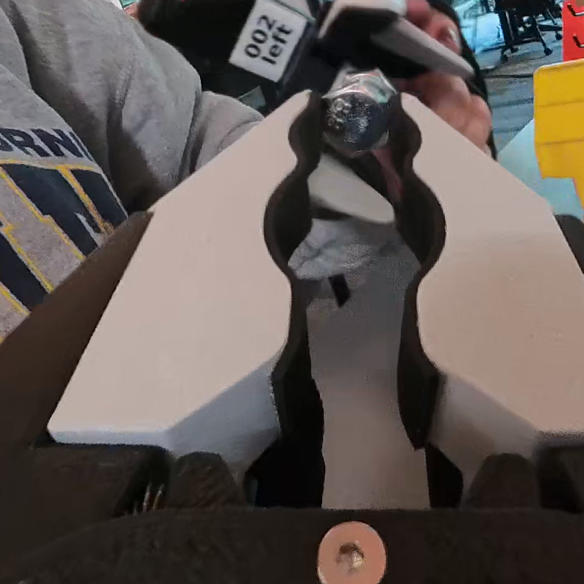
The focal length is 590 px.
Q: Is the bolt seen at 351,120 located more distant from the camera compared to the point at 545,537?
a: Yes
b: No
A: a
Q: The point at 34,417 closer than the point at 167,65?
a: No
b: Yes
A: b
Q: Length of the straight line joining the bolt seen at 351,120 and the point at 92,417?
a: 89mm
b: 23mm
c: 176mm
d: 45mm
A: a
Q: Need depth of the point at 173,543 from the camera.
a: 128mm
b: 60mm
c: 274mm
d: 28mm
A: b
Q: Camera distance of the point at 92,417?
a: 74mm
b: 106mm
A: a
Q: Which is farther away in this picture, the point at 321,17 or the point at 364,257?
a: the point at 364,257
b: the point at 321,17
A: a
